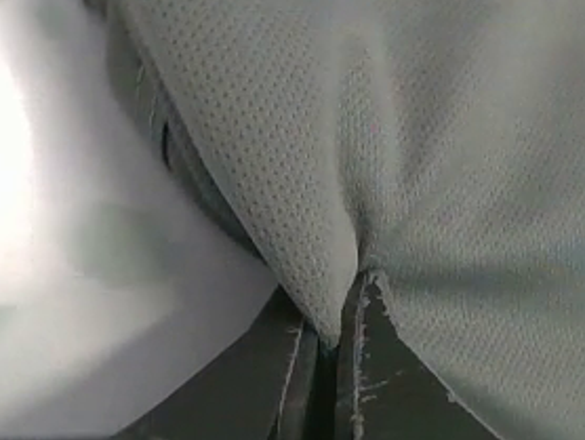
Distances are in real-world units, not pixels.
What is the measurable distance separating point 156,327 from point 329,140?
0.139ft

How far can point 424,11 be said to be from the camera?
161 millimetres

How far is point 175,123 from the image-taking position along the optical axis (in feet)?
0.415

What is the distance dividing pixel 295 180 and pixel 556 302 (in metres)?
0.074

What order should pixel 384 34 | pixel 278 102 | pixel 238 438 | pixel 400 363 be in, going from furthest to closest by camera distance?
pixel 384 34 → pixel 278 102 → pixel 400 363 → pixel 238 438

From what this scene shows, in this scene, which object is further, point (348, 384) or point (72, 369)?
point (72, 369)

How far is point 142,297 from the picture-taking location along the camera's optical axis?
0.140 metres

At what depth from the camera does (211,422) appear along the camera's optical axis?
0.270ft

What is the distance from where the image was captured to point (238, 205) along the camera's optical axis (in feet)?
0.408

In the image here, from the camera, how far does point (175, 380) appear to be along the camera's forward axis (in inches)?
5.62

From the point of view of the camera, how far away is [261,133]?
0.127 metres

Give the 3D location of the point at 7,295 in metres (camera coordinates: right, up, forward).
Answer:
(-0.042, -0.011, 0.129)

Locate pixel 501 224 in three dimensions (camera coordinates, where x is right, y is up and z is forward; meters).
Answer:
(0.042, -0.001, 0.164)

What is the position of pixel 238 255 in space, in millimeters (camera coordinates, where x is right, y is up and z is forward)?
(-9, -6, 151)

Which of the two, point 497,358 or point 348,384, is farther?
point 497,358

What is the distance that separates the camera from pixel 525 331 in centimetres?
16.6

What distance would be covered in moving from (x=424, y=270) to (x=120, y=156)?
5.8cm

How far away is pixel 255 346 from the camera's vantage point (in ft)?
0.344

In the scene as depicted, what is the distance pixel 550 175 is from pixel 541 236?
0.049 ft

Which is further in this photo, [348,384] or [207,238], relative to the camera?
[207,238]

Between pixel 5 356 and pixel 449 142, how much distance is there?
0.283 ft

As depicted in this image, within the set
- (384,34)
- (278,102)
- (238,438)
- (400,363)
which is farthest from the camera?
(384,34)
